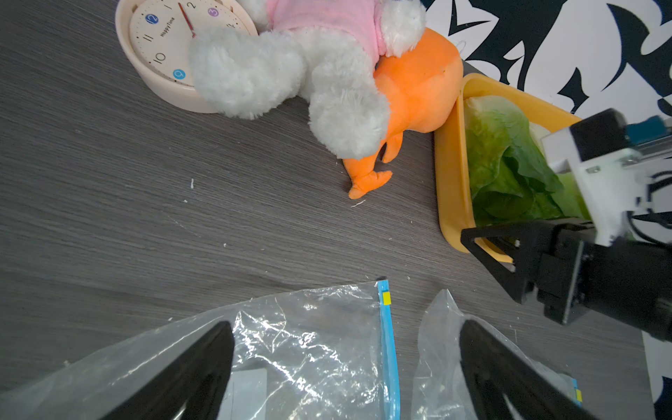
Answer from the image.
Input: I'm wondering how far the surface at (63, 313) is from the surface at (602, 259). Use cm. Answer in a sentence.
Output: Going straight from the surface at (602, 259) to the surface at (63, 313) covers 40.6 cm.
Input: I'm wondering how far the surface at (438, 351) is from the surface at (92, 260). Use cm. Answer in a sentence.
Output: Going straight from the surface at (92, 260) to the surface at (438, 351) covers 37.2 cm.
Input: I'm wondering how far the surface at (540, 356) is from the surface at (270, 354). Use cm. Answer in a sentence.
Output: Going straight from the surface at (270, 354) to the surface at (540, 356) covers 40.3 cm.
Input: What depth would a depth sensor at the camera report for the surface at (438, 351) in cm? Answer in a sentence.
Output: From the viewpoint of this photo, the surface at (438, 351) is 29.8 cm away.
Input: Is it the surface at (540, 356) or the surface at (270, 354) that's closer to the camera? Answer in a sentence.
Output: Comparing the surface at (540, 356) and the surface at (270, 354), the smaller distance from the camera belongs to the surface at (270, 354).
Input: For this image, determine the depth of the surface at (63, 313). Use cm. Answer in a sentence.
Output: The range from the camera to the surface at (63, 313) is 18.5 cm.
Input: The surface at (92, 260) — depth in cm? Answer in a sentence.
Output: Measured from the camera, the surface at (92, 260) is 19.7 cm away.
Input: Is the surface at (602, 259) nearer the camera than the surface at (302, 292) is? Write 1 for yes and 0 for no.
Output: 1
